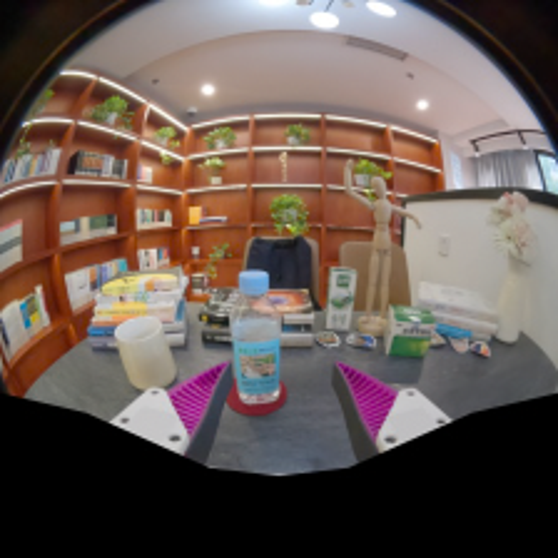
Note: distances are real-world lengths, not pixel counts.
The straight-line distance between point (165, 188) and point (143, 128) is 0.72 m.
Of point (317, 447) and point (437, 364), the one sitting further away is point (437, 364).
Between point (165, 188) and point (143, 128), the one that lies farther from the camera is point (165, 188).
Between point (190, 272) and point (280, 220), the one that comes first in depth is point (280, 220).
